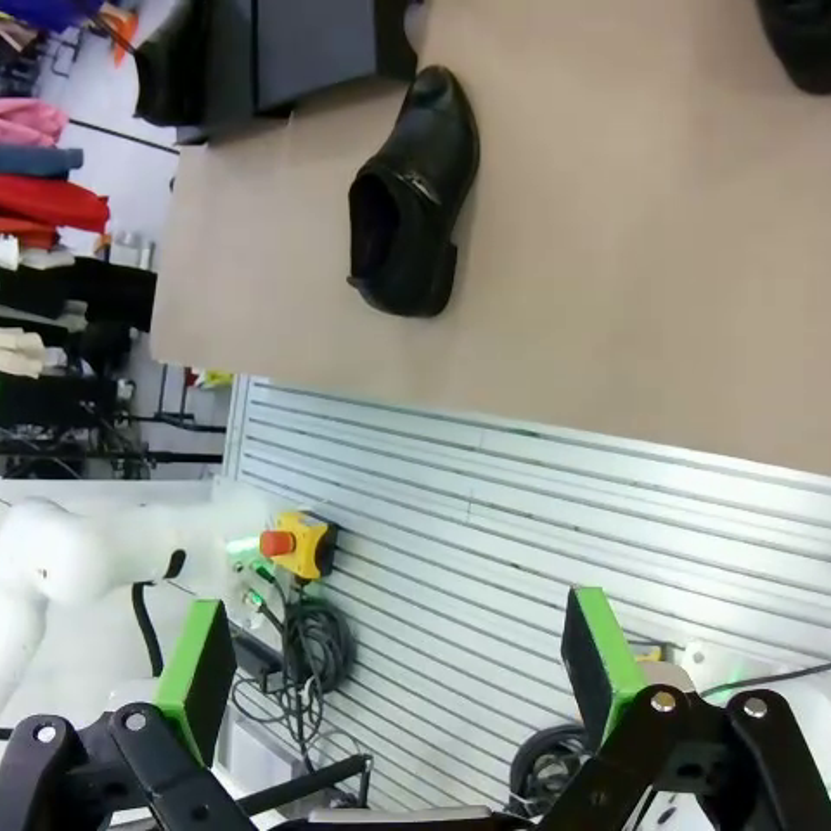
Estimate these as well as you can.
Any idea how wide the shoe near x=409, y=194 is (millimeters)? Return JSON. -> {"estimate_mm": 106}
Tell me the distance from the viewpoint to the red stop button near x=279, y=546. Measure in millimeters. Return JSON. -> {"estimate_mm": 840}
